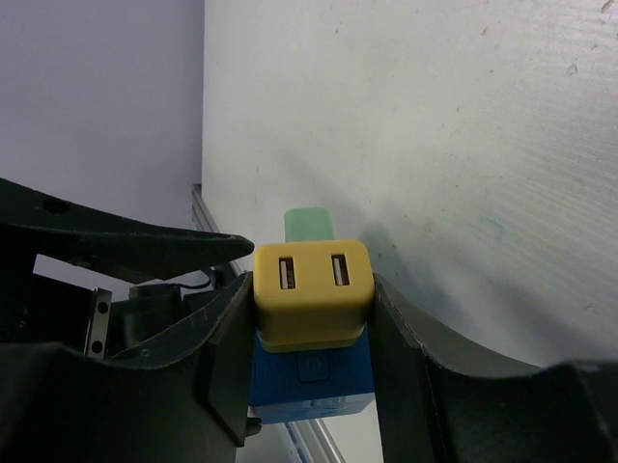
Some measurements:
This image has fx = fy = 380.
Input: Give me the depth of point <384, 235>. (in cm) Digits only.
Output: 22.1
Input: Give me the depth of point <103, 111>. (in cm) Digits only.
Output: 56.1
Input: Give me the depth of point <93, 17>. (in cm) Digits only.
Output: 50.3
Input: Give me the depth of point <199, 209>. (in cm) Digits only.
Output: 65.7
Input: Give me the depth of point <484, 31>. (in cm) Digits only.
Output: 15.1
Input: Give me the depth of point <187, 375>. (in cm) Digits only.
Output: 6.9
